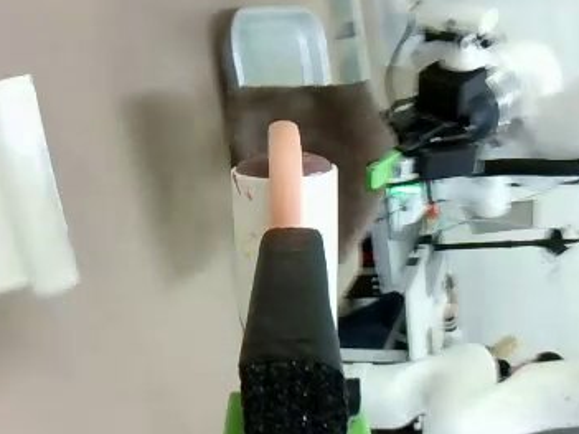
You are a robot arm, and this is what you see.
**Question:** Which sits in front relative to the camera, point (574,40) or point (477,259)?
**Answer:** point (574,40)

**Question:** Looking at this photo, is point (167,316) or point (355,40) farther from where the picture was taken?
**Answer:** point (355,40)

**Question:** Quick sanity check: point (42,22) more than 0.24 m out from the camera?
**Answer:** yes

